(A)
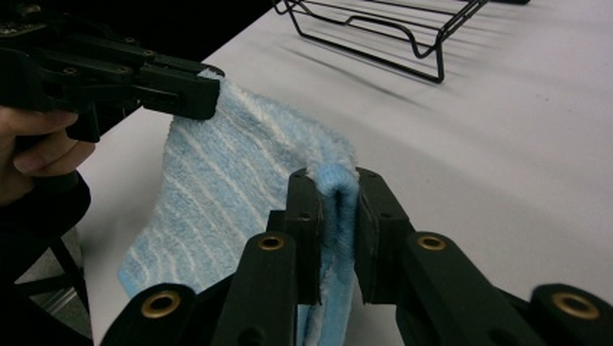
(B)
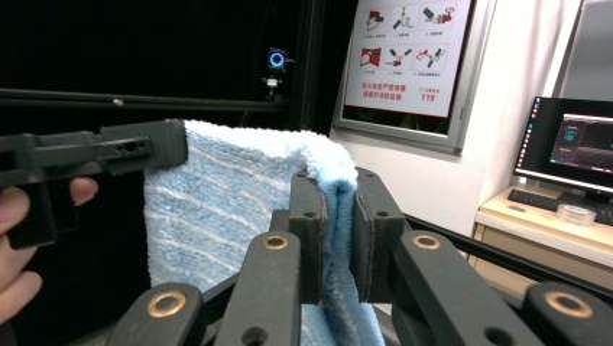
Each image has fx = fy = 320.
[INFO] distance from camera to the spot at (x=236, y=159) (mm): 164
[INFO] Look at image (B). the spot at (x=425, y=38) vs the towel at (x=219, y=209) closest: towel at (x=219, y=209)
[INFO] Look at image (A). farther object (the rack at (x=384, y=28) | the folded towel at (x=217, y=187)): rack
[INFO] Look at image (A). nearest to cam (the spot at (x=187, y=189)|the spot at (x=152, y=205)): spot at (x=187, y=189)
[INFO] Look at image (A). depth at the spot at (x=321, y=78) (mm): 304
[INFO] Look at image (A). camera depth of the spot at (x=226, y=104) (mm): 169
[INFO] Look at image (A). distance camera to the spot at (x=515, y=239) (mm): 157
